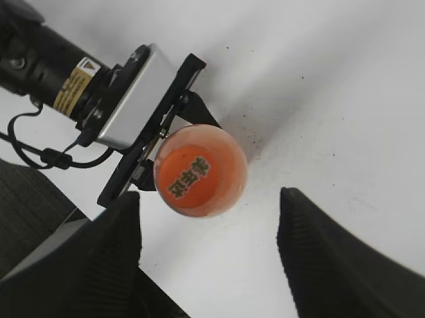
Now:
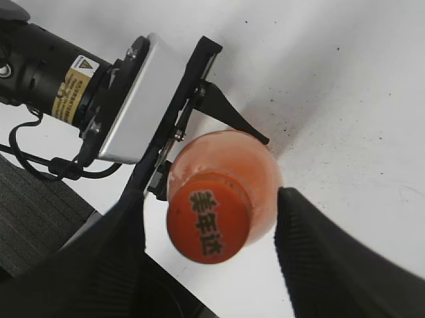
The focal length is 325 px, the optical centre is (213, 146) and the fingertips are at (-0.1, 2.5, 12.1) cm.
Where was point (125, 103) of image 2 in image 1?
[125, 96]
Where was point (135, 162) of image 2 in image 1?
[126, 149]
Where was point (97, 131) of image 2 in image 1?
[99, 117]
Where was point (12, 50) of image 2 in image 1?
[30, 46]
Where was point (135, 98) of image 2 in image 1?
[132, 94]
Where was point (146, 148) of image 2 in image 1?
[135, 139]
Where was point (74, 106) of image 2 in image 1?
[75, 100]
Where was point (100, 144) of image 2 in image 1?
[100, 128]
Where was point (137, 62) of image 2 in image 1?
[138, 65]
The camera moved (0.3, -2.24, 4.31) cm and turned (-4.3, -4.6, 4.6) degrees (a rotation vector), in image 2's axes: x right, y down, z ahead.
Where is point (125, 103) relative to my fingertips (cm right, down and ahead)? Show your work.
Same point in image 1: (125, 96)
Lens distortion: small
With the camera's turn undone = (125, 96) rotated by (4.3, 4.6, -4.6) degrees = (147, 78)
Parallax in y = 78 - 103 = -25 px
Pixels from centre = 78 - 146 = -68 px
Depth = (focal length * move down - pixels from centre * move ahead) / parallax = (325 * (-2.24) - (-68) * 4.31) / (-25) = (-728 - (-293.08)) / (-25) = -434.92 / (-25) = 17.4 cm
Right of the camera = (x - centre x) * depth / focal length = (125 - 213) * 17.4 / 325 = -4.7 cm
Down from the camera = (y - centre y) * depth / focal length = (103 - 146) * 17.4 / 325 = -2.3 cm
From the fingertips = (right, down, depth) - fingertips = (-4.7, -2.3, 17.4) - (-0.1, 2.5, 12.1) = (-4.6, -4.8, 5.3) cm
If I closed now, would that point be between the fingertips? no
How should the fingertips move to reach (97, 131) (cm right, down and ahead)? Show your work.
Same point in image 1: (99, 117)
Lens distortion: small
With the camera's turn undone = (99, 117) rotated by (4.3, 4.6, -4.6) degrees = (124, 101)
Parallax in y = 101 - 131 = -30 px
Pixels from centre = 101 - 146 = -45 px
Depth = (focal length * move down - pixels from centre * move ahead) / parallax = (325 * (-2.24) - (-45) * 4.31) / (-30) = (-728 - (-193.95)) / (-30) = -534.05 / (-30) = 17.8 cm
Right of the camera = (x - centre x) * depth / focal length = (97 - 213) * 17.8 / 325 = -6.4 cm
Down from the camera = (y - centre y) * depth / focal length = (131 - 146) * 17.8 / 325 = -0.8 cm
From the fingertips = (right, down, depth) - fingertips = (-6.4, -0.8, 17.8) - (-0.1, 2.5, 12.1) = (-6.3, -3.3, 5.7) cm
If I closed now, would that point be between the fingertips? no
